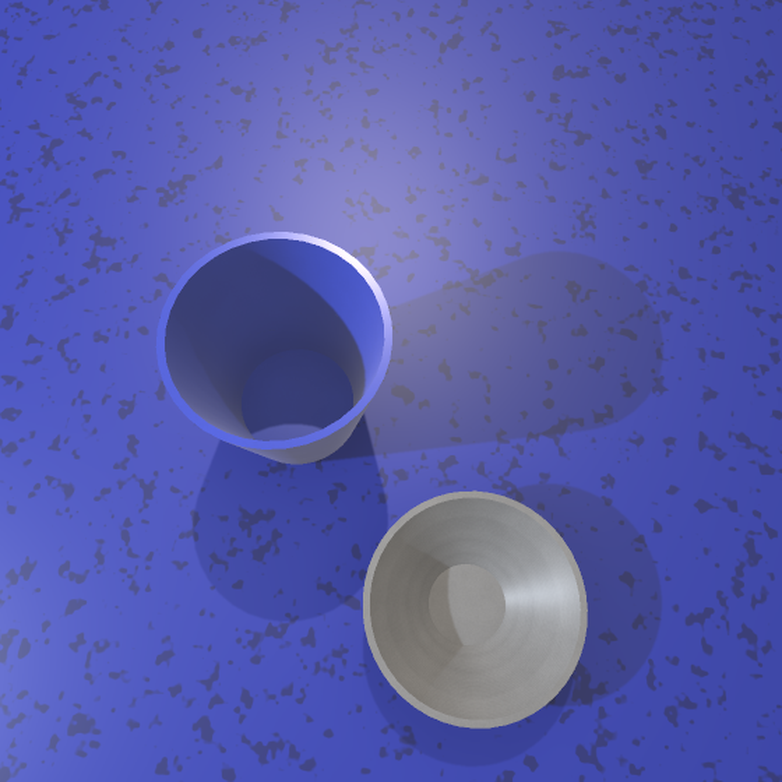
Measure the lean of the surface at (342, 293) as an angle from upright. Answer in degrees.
Approx. 9°.
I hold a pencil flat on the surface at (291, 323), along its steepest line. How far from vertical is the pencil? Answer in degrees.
Approx. 9°.
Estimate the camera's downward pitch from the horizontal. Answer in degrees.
Approx. 72°.
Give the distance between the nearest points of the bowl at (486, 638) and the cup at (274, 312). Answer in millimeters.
Approx. 41 mm.
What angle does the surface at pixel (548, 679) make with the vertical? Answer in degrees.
Approx. 46°.
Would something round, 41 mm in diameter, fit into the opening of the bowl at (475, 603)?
Yes.
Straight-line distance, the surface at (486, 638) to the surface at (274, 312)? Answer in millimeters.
Approx. 172 mm.
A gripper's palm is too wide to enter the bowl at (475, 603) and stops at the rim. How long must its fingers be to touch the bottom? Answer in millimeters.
Approx. 24 mm.
